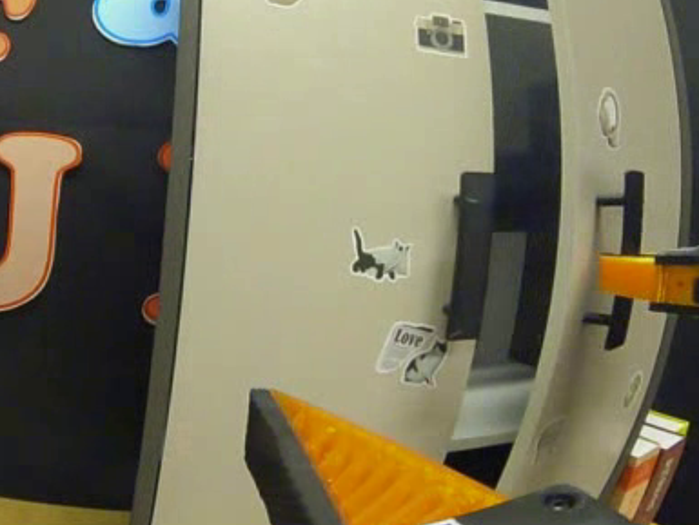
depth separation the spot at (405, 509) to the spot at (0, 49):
60.1 cm
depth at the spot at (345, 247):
46.7 cm
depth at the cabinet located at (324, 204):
45.6 cm
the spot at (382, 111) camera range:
46.2 cm
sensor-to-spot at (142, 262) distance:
83.8 cm
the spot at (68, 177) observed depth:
77.7 cm
